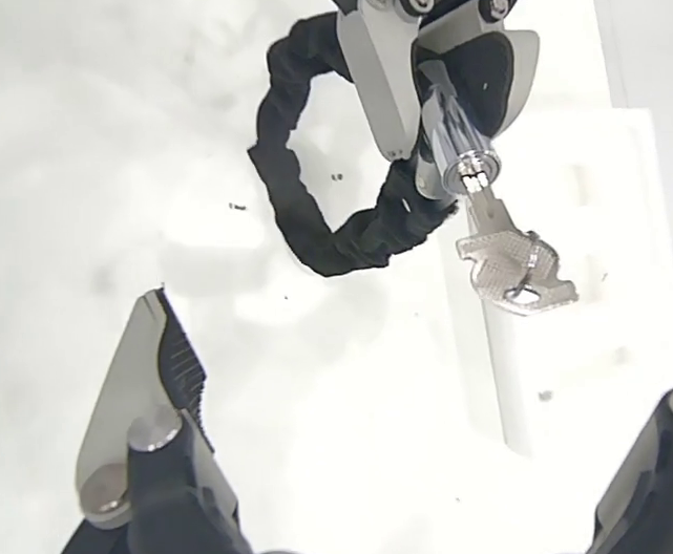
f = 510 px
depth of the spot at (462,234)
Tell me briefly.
17.8 in or so.
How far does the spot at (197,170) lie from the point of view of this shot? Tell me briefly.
Estimated at 15.8 in.
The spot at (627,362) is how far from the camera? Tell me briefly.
I'd say 18.0 in.
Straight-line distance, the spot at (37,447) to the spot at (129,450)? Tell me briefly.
roughly 13.6 in
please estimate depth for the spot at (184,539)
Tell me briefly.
I'd say 3.0 in.
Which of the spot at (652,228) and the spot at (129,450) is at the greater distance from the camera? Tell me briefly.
The spot at (652,228) is the more distant one.
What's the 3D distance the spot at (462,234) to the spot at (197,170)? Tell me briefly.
Just about 8.9 in.
